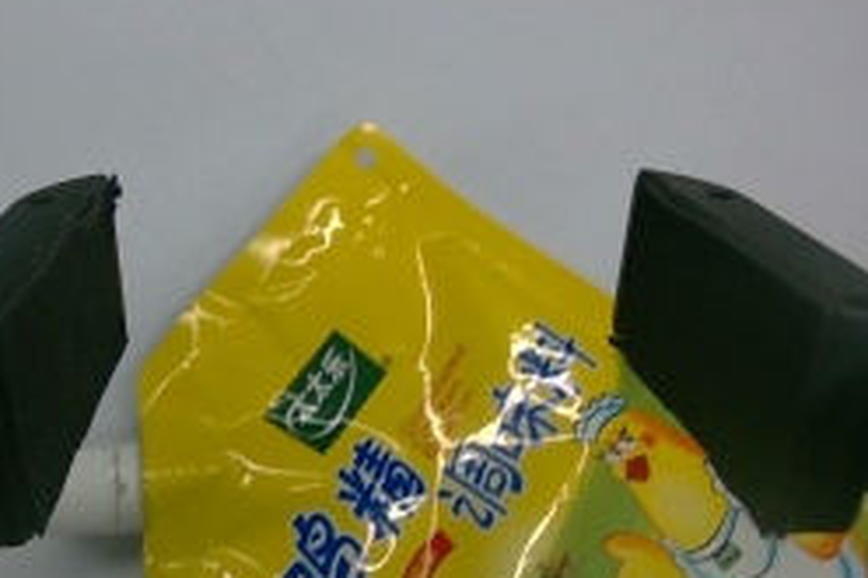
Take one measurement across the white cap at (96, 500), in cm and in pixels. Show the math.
True span ~ 2.0 cm
Opposite edges: (96, 446), (96, 534)
Span in the image = 534 - 446 = 88 px
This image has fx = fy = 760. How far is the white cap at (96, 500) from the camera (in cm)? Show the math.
Distance = focal length * true span / span in the image = 760 * 2.0 / 88 = 17.3 cm
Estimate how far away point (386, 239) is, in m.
0.227
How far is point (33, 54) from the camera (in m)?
0.257
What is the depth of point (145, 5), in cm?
27.3
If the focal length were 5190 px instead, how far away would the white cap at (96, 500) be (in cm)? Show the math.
Distance = focal length * true span / span in the image = 5190 * 2.0 / 88 = 118.0 cm
